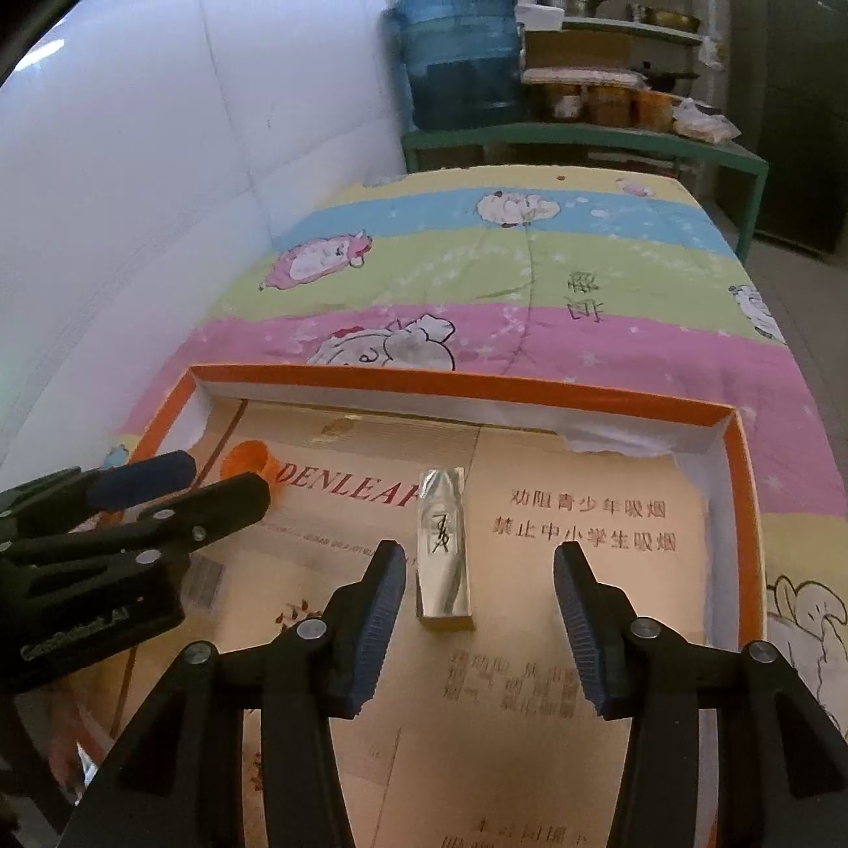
The width of the gold box at (445, 546) is 0.7 in.
The gold box at (445, 546) is at a depth of 5.3 in.
From where the picture was taken, the striped cartoon-sheep cloth at (530, 274) is about 10.5 in away.
